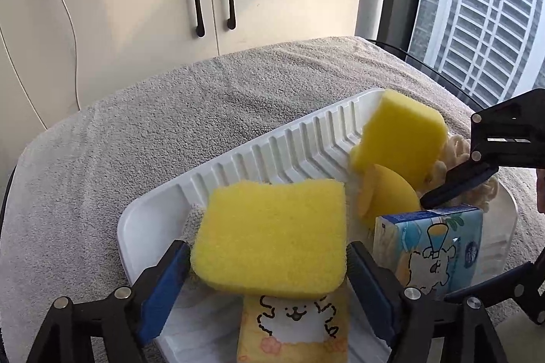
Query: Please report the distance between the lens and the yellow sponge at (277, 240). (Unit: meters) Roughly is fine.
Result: 0.10 m from the camera.
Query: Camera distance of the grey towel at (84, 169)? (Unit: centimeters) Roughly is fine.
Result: Roughly 19 cm.
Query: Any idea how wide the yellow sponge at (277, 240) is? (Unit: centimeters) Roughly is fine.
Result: I'd put it at 7 cm.
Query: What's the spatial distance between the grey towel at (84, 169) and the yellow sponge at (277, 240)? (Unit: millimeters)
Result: Close to 217 mm.
